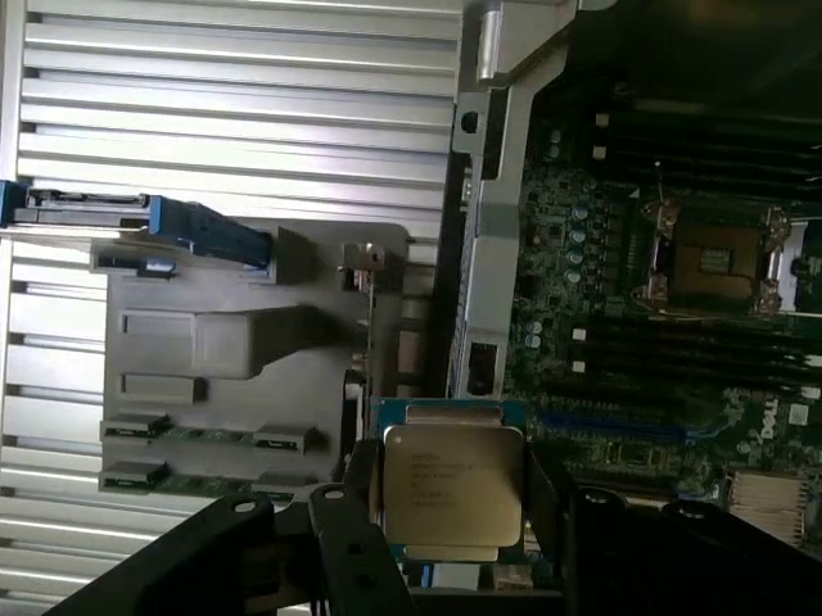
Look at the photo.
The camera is 0.361 m above the table.
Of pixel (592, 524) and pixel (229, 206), pixel (229, 206) is lower.
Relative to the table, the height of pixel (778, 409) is 0.016 m.
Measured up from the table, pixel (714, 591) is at 0.275 m.
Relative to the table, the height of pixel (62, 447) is 0.000 m.
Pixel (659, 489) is 0.017 m above the table.
